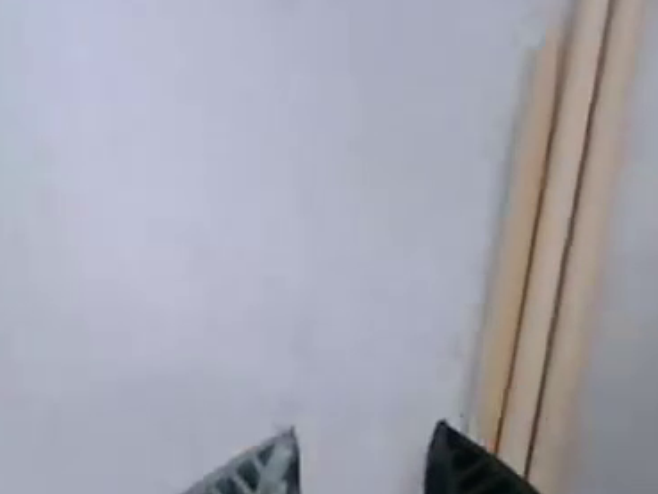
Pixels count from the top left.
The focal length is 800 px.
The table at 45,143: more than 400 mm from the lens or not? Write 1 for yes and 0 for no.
0
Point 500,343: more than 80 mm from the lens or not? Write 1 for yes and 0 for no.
1
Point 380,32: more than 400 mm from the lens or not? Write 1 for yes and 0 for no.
0
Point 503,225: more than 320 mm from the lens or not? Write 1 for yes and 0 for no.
0
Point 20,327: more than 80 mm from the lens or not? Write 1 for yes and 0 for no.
1
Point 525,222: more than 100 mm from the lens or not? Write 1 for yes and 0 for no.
1
